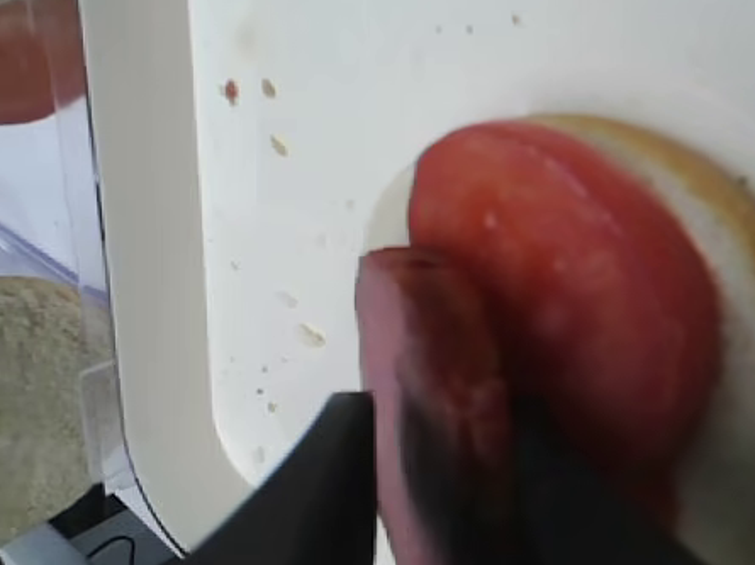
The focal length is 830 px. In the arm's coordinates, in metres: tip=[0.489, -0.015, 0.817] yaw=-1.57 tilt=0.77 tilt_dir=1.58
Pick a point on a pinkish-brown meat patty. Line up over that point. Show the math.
Pinkish-brown meat patty: at (438, 426)
Spot straight below the gripper: (441, 459)
Gap right in the picture ≈ 0.007 m
Gap up in the picture ≈ 0.013 m
Picture right, in the arm's axes = (cos(yaw), sin(yaw)) = (cos(-1.57), sin(-1.57)) = (0.001, -1.000)
Picture up, in the arm's axes = (-sin(yaw), cos(yaw)) = (1.000, 0.001)
Move = gap right × picture right + gap up × picture up = 0.007 × (0.001, -1.000) + 0.013 × (1.000, 0.001) = (0.013, -0.007) m
New position = tip + move = (0.489, -0.015) + (0.013, -0.007) = (0.502, -0.022) m
Distance to move = √(0.013² + (-0.007)²) = 0.015 m
Lined up before the move (within 0.02 m)? 0.015 < 0.02, so yes
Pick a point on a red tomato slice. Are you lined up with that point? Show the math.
Red tomato slice: at (574, 274)
Spot straight below the gripper: (441, 459)
Gap right in the picture ≈ 0.008 m
Gap up in the picture ≈ 0.026 m
Picture right, in the arm's axes = (cos(yaw), sin(yaw)) = (cos(-1.57), sin(-1.57)) = (0.001, -1.000)
Picture up, in the arm's axes = (-sin(yaw), cos(yaw)) = (1.000, 0.001)
Move = gap right × picture right + gap up × picture up = 0.008 × (0.001, -1.000) + 0.026 × (1.000, 0.001) = (0.026, -0.008) m
New position = tip + move = (0.489, -0.015) + (0.026, -0.008) = (0.515, -0.023) m
Distance to move = √(0.026² + (-0.008)²) = 0.027 m
Lined up (within 0.02 m)? 0.027 ≥ 0.02, so no
